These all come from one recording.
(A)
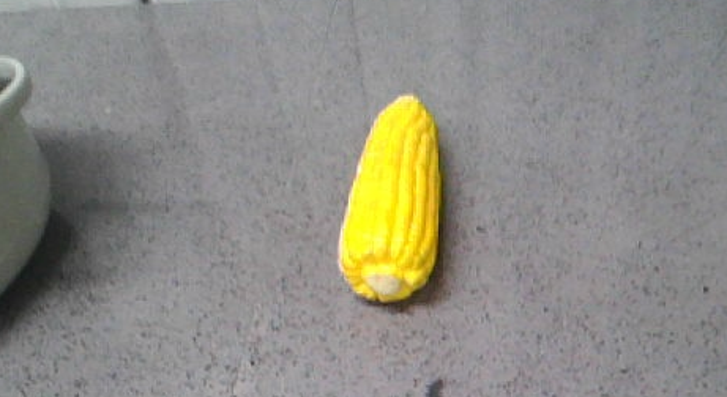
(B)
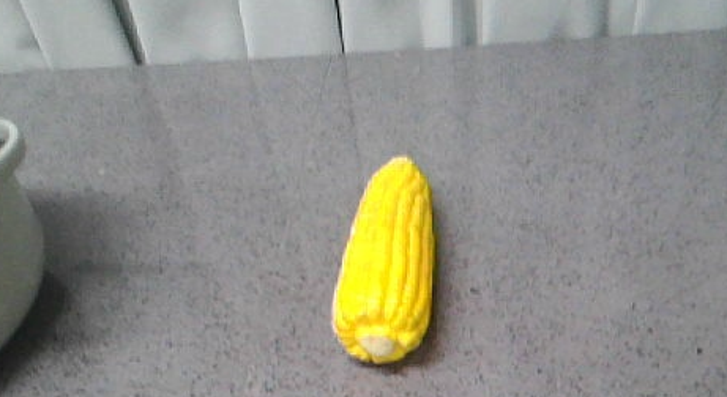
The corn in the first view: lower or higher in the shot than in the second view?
Higher.
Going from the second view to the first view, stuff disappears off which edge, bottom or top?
Top.
